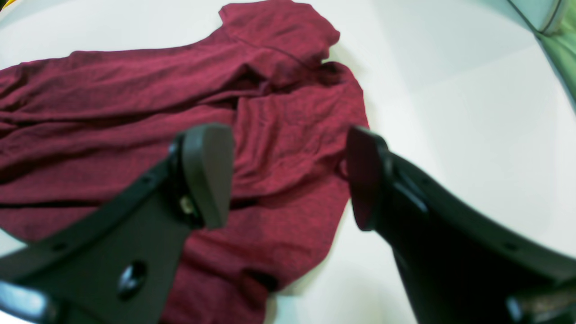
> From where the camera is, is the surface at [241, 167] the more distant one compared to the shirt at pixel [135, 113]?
No
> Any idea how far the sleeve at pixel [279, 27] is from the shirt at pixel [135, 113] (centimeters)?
Approx. 17.4 centimeters
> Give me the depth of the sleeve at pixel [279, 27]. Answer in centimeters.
Approx. 26.5 centimeters
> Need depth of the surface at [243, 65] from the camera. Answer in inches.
Approx. 9.4 inches
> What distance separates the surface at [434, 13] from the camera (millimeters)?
Approx. 319 millimeters
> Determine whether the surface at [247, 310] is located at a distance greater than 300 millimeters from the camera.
No
